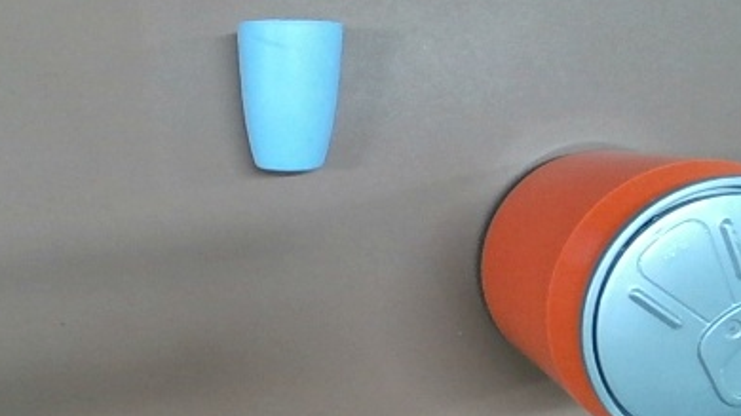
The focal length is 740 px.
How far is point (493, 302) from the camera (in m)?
0.571
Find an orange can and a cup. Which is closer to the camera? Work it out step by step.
Orange can: pixel (694, 297), depth ≈ 41.3 cm
Cup: pixel (287, 57), depth ≈ 51.2 cm
Comparison: 41.3 < 51.2
Answer: orange can
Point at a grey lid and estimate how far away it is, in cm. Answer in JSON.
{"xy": [732, 304], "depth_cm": 41.4}
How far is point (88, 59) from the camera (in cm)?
56.4
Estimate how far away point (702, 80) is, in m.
0.561
